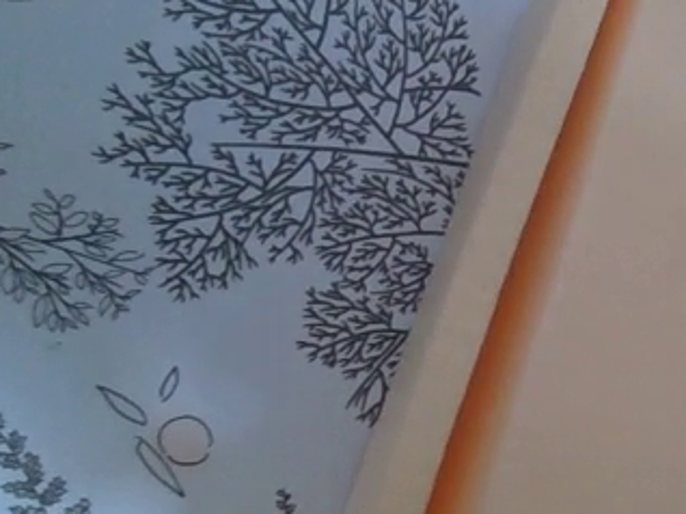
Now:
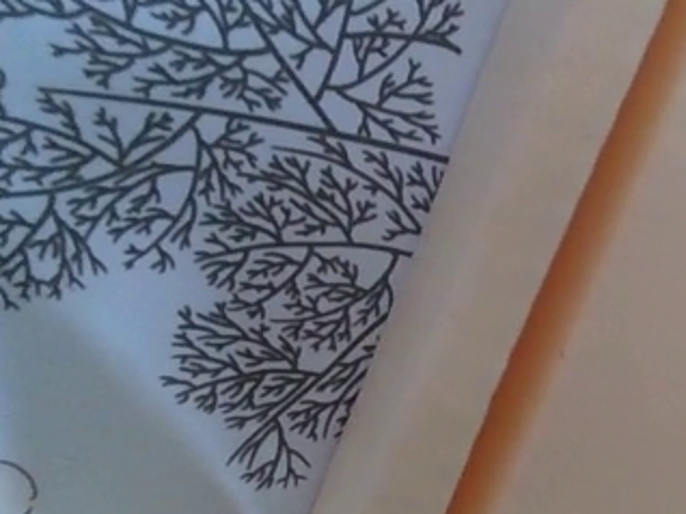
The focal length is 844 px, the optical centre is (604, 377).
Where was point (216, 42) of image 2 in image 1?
[322, 103]
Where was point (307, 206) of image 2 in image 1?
[389, 208]
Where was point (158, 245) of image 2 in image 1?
[291, 244]
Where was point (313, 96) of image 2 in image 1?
[387, 132]
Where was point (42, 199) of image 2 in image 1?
[214, 218]
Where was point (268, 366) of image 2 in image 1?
[371, 327]
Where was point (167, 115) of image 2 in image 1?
[293, 154]
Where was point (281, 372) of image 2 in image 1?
[380, 332]
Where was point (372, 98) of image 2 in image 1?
[425, 130]
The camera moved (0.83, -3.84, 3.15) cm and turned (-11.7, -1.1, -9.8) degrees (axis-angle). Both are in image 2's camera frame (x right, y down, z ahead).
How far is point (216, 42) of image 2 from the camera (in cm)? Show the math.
Same point in image 1: (322, 103)
Lens distortion: small
Corrected for the turn = (322, 103) rotated by (11.7, 1.1, 9.8) degrees = (384, -150)
Parallax in y = -150 − 42 = -192 px
Pixels from centre = -150 − 377 = -527 px
Depth = (focal length × move down − pixels from centre × move ahead) ÷ parallax = (844 × (-3.84) − (-527) × 3.15) ÷ (-192) = (-3240.96 − (-1660.05)) ÷ (-192) = -1580.91 ÷ (-192) = 8.2 cm
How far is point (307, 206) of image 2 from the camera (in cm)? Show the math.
Same point in image 1: (389, 208)
Lens distortion: small
Corrected for the turn = (389, 208) rotated by (11.7, 1.1, 9.8) degrees = (441, -16)
Parallax in y = -16 − 206 = -222 px
Pixels from centre = -16 − 377 = -393 px
Depth = (focal length × move down − pixels from centre × move ahead) ÷ parallax = (844 × (-3.84) − (-393) × 3.15) ÷ (-222) = (-3240.96 − (-1237.95)) ÷ (-222) = -2003.01 ÷ (-222) = 9.0 cm
